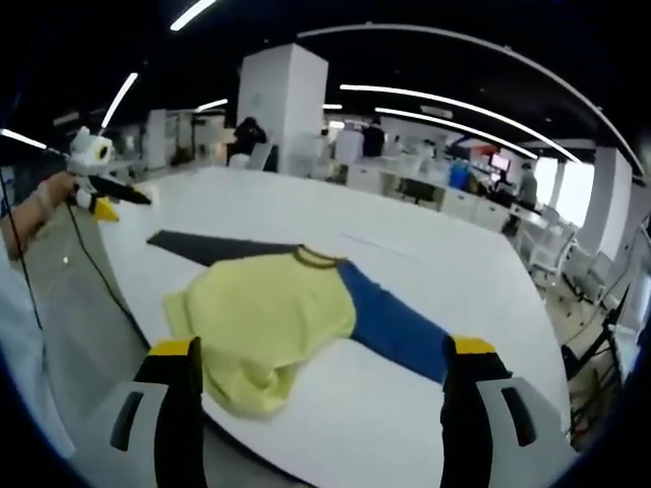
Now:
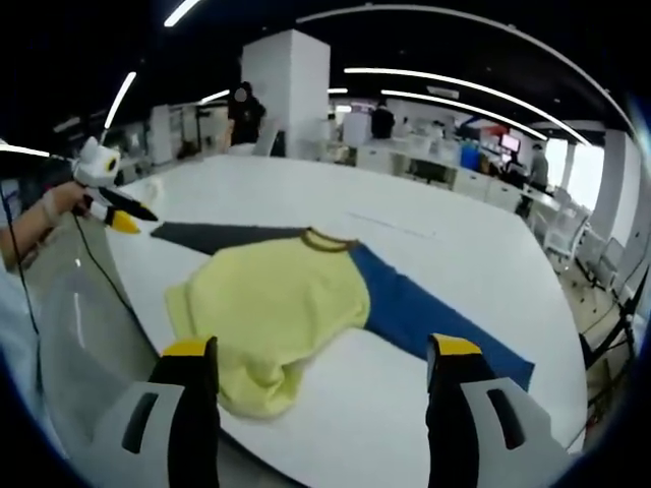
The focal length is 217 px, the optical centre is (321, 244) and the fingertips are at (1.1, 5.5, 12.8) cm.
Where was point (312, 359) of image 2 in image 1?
[304, 365]
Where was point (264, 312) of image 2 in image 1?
[259, 321]
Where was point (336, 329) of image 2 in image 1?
[325, 339]
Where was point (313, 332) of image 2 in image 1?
[304, 341]
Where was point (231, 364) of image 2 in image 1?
[229, 366]
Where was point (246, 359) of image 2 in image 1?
[243, 362]
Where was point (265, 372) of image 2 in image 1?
[261, 375]
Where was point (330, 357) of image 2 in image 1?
[320, 364]
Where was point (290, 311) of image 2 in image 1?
[282, 321]
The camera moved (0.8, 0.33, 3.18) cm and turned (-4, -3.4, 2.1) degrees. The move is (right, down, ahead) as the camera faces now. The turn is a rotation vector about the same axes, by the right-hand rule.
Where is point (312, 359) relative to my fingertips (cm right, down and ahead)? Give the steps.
Same point in image 1: (304, 365)
Lens distortion: too large to triangulate
Estimated depth ≈ 24.9 cm
Right of the camera ≈ -1.2 cm
Down from the camera ≈ 14.7 cm
From the fingertips = (right, down, depth) - fingertips = (-1.2, 14.7, 24.9) - (1.1, 5.5, 12.8) = (-2.3, 9.2, 12.1) cm
Is that point where the fingertips would close? no
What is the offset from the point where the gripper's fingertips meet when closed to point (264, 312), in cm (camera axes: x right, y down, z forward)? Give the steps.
Same point in image 1: (259, 321)
Lens distortion: too large to triangulate
Estimated depth ≈ 30.5 cm
Right of the camera ≈ -8.4 cm
Down from the camera ≈ 10.2 cm
From the fingertips = (right, down, depth) - fingertips = (-8.4, 10.2, 30.5) - (1.1, 5.5, 12.8) = (-9.5, 4.7, 17.7) cm
Is that point where the fingertips would close? no
